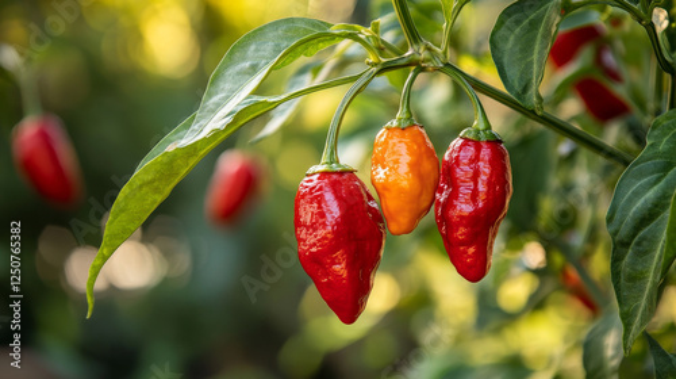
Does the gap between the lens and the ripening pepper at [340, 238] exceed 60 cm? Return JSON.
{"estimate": false}
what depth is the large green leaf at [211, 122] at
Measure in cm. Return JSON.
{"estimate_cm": 34.1}
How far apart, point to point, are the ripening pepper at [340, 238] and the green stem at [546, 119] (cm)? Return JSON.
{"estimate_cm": 7.8}
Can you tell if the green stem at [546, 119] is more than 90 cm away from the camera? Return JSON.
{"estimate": false}
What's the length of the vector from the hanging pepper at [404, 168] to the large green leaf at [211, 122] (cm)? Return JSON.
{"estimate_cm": 6.2}
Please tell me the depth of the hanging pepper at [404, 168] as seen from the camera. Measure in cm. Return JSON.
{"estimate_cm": 35.9}
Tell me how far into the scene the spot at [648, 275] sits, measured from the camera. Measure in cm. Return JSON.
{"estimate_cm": 35.1}
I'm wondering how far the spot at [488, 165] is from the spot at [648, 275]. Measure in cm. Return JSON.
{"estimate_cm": 5.9}
